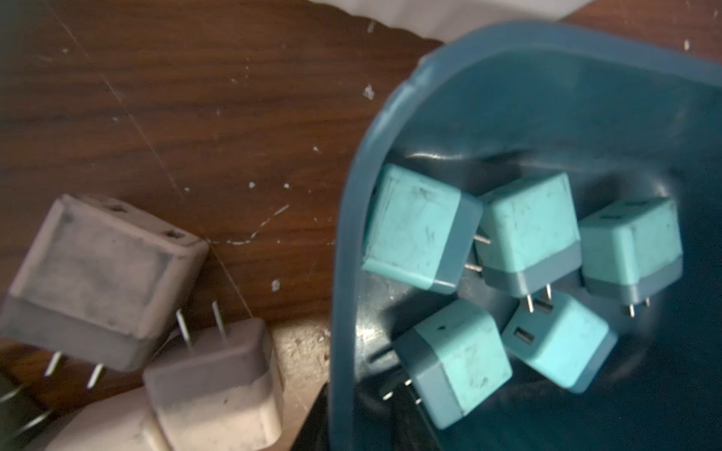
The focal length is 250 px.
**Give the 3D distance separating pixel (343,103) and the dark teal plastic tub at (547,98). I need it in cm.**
7 cm

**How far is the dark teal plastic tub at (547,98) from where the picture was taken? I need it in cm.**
8 cm

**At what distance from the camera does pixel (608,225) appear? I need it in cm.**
12 cm

